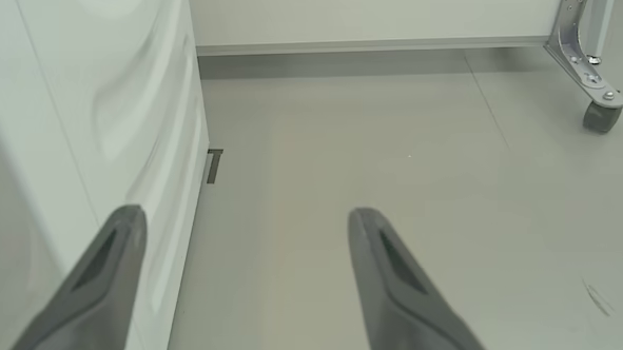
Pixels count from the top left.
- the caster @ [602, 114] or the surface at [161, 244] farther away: caster @ [602, 114]
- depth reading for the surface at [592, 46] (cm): 94.5
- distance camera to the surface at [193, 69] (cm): 66.8
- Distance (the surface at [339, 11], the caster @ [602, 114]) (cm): 41.7
